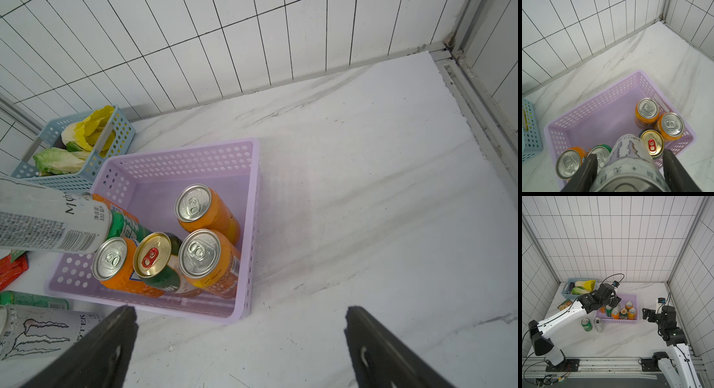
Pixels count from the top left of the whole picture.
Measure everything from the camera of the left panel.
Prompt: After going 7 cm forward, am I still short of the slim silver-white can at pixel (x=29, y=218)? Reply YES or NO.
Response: YES

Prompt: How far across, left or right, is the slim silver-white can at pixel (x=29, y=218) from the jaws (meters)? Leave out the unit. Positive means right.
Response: -0.232

